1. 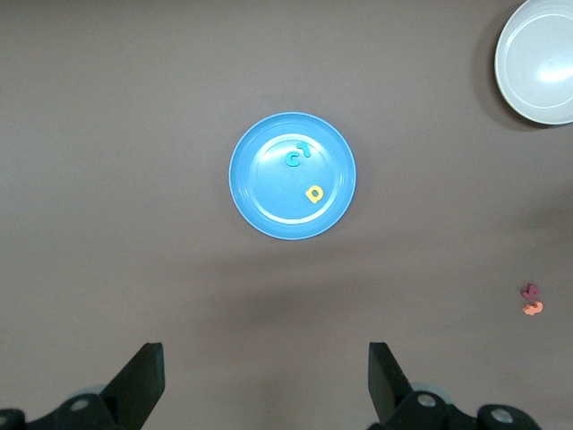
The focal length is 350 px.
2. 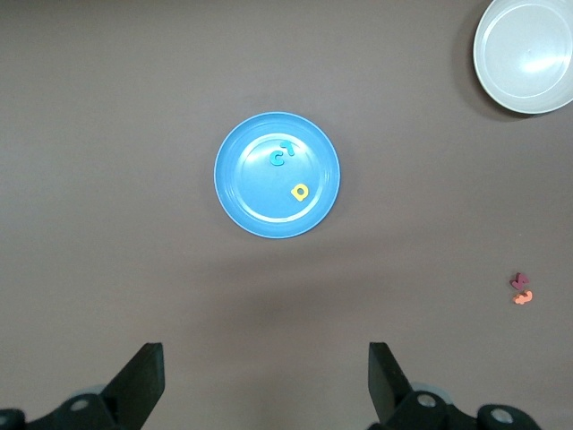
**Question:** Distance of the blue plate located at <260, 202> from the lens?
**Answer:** 566 mm

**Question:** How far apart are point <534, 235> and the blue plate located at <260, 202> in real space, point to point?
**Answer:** 464 mm

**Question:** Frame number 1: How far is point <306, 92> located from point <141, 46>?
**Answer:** 266 mm

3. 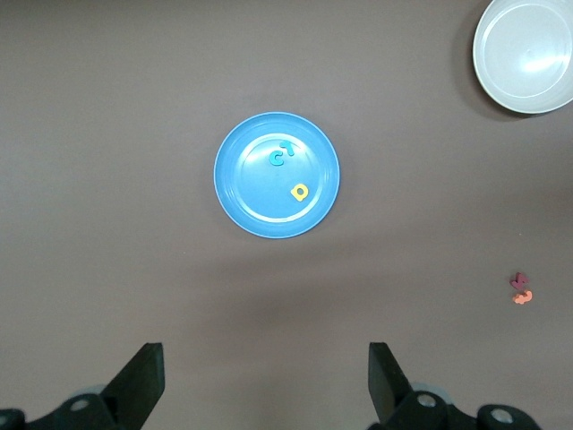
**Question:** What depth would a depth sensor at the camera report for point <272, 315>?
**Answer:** 597 mm

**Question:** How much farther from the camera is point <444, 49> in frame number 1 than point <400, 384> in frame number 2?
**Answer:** 423 mm

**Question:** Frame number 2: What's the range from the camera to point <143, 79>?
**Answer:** 547 mm

